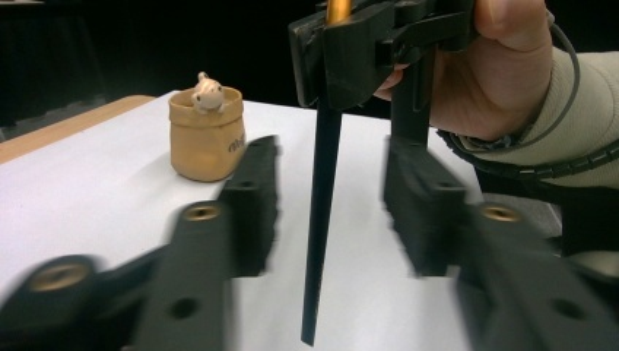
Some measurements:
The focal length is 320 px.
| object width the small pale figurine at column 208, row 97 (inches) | 0.9 |
